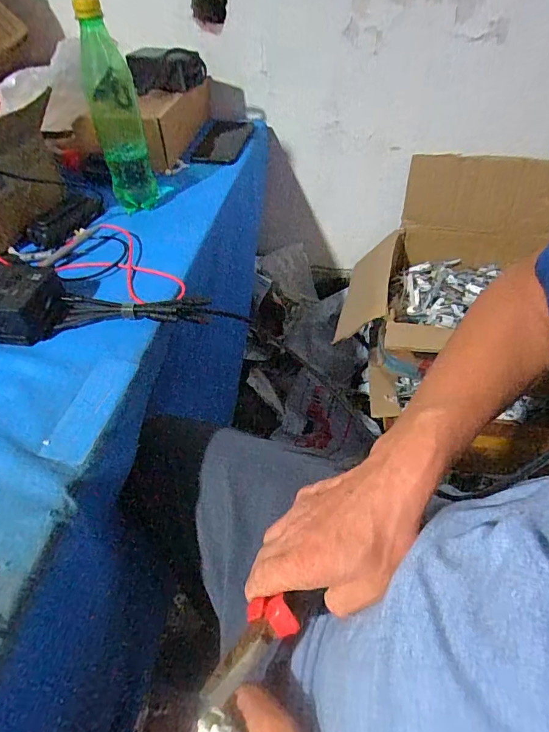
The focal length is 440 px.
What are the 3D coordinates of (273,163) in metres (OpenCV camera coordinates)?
(-0.001, -0.411, 0.897)

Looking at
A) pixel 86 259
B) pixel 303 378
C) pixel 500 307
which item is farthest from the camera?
pixel 303 378

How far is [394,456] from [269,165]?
0.749 metres

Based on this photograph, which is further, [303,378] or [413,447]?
[303,378]

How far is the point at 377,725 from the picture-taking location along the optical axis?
226 mm

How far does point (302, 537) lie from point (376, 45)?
0.811 m

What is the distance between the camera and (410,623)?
246mm

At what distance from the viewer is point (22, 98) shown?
498mm

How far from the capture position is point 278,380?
1.062m

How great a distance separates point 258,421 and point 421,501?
2.549 feet

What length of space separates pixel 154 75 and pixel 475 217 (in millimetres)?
650

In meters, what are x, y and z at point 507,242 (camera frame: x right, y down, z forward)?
(0.480, -0.255, 0.907)

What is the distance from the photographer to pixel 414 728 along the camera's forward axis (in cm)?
21.9

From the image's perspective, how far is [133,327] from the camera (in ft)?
1.546

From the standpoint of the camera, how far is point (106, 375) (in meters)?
0.433

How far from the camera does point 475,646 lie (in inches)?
8.60

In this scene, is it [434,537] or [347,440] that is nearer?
[434,537]

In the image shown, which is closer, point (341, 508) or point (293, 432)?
point (341, 508)

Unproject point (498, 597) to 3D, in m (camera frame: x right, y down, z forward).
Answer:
(0.116, 0.119, 0.230)

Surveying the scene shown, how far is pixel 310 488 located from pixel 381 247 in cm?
74.0

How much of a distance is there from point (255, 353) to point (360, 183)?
1.438 ft

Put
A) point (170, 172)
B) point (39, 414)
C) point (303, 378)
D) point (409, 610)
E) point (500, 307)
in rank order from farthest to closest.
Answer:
point (303, 378) → point (170, 172) → point (39, 414) → point (500, 307) → point (409, 610)

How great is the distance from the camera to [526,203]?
0.852m
